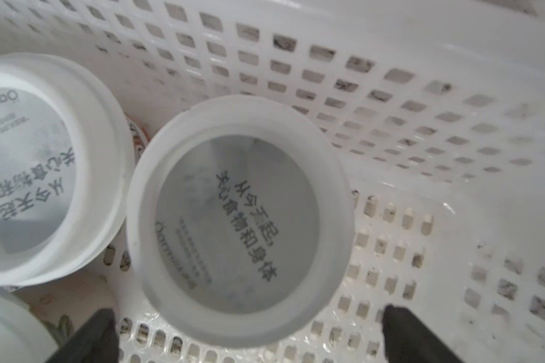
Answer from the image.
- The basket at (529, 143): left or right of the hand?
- Right.
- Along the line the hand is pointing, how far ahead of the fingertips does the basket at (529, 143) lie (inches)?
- 1.1 in.
